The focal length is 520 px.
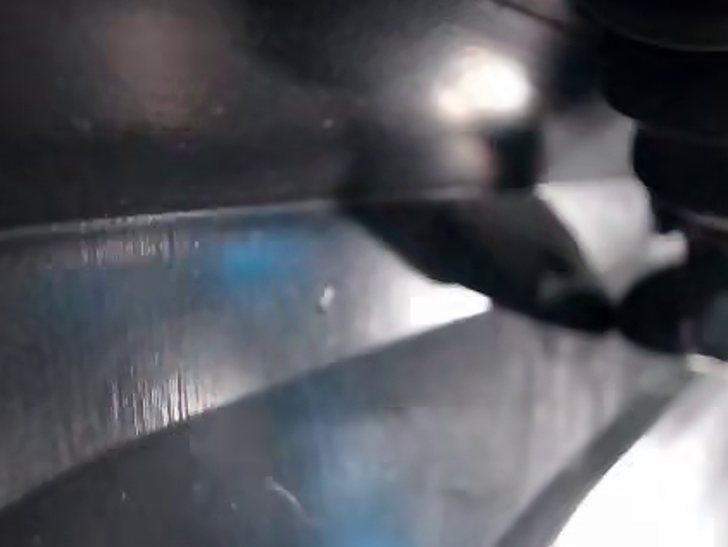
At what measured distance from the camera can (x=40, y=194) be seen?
0.065 metres

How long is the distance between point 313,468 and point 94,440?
31 mm

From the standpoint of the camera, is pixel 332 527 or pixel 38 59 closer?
pixel 38 59

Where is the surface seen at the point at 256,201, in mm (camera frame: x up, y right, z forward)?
(10, -16, 81)

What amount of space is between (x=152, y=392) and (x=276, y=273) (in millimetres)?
25

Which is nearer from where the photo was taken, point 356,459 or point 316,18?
point 316,18

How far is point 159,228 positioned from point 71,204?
11mm

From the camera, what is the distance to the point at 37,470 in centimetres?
6.4

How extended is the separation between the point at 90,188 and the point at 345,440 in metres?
0.051

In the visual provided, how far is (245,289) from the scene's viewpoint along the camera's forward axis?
8.0cm

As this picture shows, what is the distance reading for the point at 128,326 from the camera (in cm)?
7.1

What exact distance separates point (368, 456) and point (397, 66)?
0.193ft

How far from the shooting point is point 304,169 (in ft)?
0.266

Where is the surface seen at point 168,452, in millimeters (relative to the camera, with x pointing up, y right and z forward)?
(-25, -27, 71)

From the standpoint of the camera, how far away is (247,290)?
80mm

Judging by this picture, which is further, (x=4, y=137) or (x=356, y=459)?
(x=356, y=459)

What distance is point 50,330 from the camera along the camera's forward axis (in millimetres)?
67

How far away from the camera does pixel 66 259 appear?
0.069m

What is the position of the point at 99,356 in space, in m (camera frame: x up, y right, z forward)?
(-0.011, -0.034, 0.069)

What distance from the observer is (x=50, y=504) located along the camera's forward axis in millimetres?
63

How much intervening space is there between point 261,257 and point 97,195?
0.023 metres
